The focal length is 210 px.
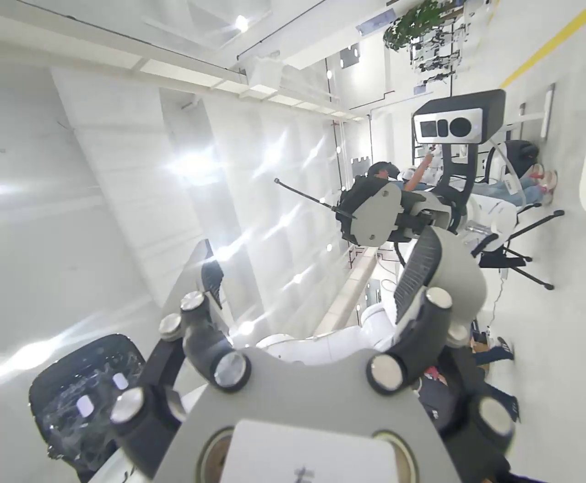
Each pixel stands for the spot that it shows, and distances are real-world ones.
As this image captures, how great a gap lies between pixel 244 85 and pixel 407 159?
5.167 m

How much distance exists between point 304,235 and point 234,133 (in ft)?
10.101

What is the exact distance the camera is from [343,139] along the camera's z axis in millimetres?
7102

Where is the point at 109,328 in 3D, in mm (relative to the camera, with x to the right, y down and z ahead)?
(-3237, 1648, 3288)

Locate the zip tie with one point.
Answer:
(302, 193)

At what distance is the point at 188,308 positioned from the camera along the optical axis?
79 millimetres

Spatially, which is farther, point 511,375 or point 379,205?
point 511,375

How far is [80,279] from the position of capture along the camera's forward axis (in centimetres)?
312.1

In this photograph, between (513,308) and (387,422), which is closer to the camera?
(387,422)

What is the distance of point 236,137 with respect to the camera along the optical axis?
15.325ft

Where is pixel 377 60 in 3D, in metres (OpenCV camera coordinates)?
(1.949, -4.861, 5.992)

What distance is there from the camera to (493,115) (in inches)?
6.11

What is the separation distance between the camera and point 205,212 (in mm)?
4387

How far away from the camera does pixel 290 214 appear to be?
216.32 inches

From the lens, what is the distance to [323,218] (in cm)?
646.1

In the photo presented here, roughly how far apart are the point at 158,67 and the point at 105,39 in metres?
0.711

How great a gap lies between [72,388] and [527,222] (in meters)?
3.186

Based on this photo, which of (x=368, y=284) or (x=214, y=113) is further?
(x=368, y=284)
